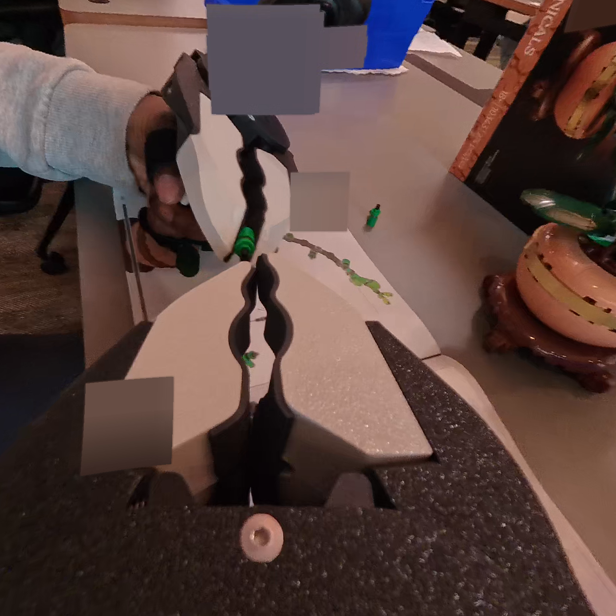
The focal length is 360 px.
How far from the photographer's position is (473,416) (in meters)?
0.076

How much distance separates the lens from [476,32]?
2.051 meters

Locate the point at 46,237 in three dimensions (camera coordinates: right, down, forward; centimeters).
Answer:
(-78.2, -21.1, 96.3)

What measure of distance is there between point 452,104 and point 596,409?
1.550 ft

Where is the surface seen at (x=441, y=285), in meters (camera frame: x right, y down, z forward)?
(0.097, -0.018, 0.281)

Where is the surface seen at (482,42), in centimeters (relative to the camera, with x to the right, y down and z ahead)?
(95.2, -149.0, 206.6)

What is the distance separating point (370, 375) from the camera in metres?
0.083

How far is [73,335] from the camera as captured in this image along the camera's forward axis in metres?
0.345

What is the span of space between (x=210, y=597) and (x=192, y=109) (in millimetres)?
169

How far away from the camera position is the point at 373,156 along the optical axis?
1.292ft

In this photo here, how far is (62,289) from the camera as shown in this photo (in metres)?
0.986

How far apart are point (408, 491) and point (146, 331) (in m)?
0.067

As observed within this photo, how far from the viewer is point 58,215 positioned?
98.4 centimetres

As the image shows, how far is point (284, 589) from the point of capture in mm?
46

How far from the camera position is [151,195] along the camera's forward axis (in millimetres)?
214

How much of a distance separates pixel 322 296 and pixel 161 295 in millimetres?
148

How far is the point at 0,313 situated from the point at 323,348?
1175 mm
